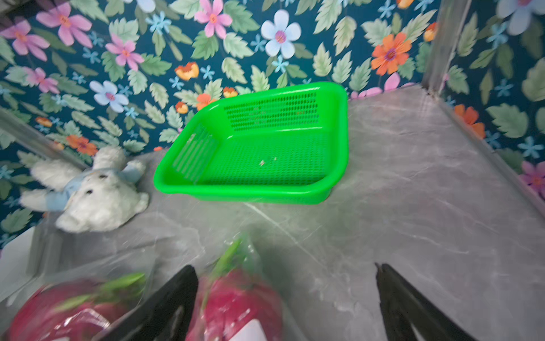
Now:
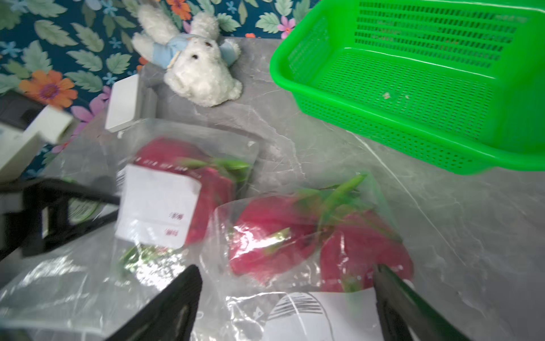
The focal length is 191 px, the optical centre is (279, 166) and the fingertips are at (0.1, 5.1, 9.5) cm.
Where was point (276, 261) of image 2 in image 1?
out of view
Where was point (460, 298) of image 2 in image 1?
[335, 308]
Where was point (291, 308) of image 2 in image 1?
out of view
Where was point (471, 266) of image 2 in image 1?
[338, 274]
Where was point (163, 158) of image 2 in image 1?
[35, 317]
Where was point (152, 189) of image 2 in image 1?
out of view
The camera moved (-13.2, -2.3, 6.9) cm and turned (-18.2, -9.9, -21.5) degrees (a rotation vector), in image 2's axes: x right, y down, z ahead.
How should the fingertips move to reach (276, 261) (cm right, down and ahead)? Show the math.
Same point in image 1: out of view, so can't triangulate
Depth by eye: about 20.4 cm
Right of the camera: about -0.2 cm
Down from the camera: about 9.4 cm
Offset = (right, down, depth) - fingertips = (-0.2, 9.4, 20.4) - (0.1, 5.1, 9.5) = (-0.3, 4.3, 10.9) cm
Between the fingers? no
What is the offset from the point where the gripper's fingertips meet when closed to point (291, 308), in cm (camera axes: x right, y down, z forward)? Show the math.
Same point in image 1: out of view, so can't triangulate
Depth by eye: about 19.1 cm
Right of the camera: about 1.2 cm
Down from the camera: about 13.2 cm
Offset = (right, down, depth) - fingertips = (1.2, 13.2, 19.1) - (0.1, 5.1, 9.5) = (1.1, 8.1, 9.6) cm
Between the fingers? no
